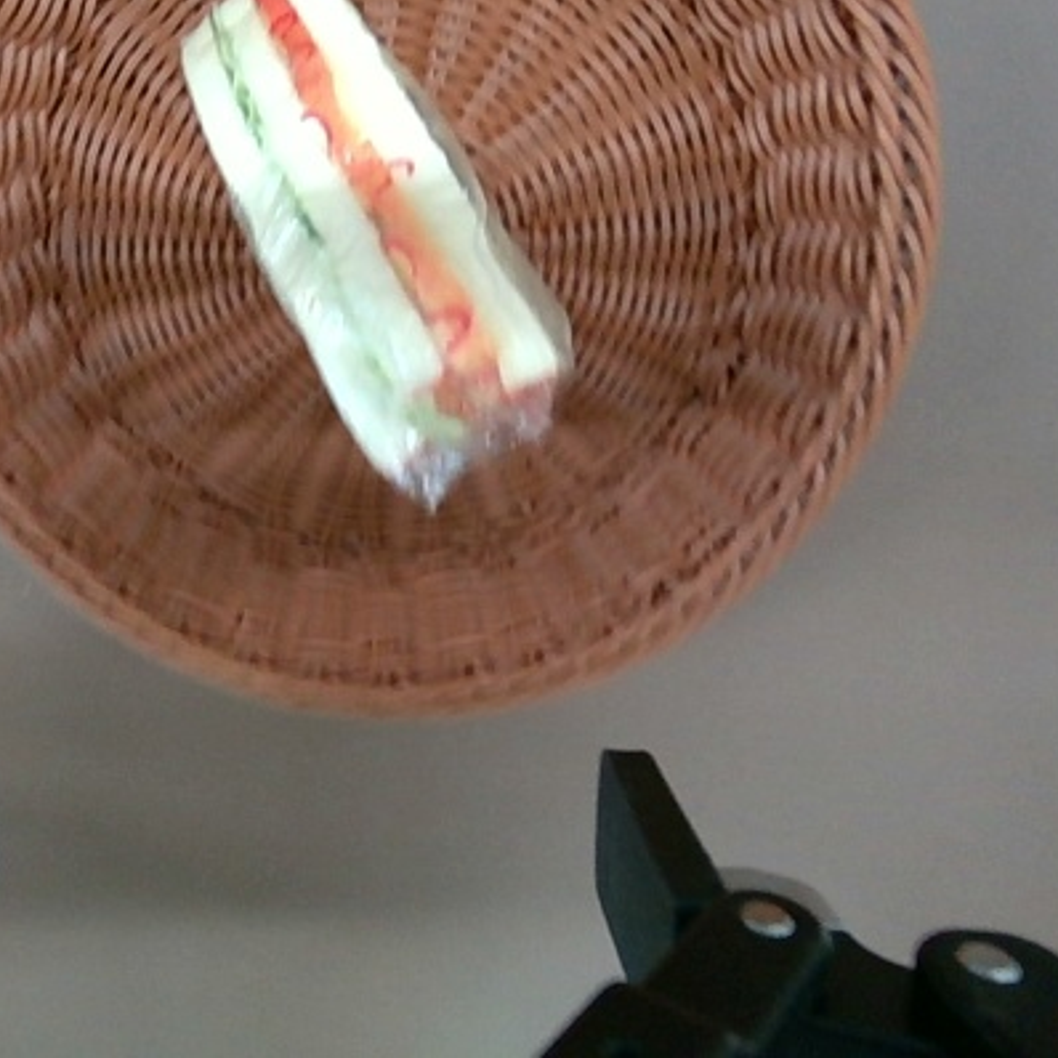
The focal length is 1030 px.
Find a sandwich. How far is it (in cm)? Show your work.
Pixel: (373, 235)
Edge pixels: (269, 274), (460, 153)
Span in the image = √((460 - 269)² + (274 - 153)²) = 226 px
Real span ≈ 5.3 cm
Depth = focal length × real span / span in the image = 1030 × 5.3 / 226 = 24.2 cm
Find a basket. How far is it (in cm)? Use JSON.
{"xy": [57, 447], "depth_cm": 33.0}
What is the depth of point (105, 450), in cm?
34.3
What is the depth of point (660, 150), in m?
0.310
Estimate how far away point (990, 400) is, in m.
0.349
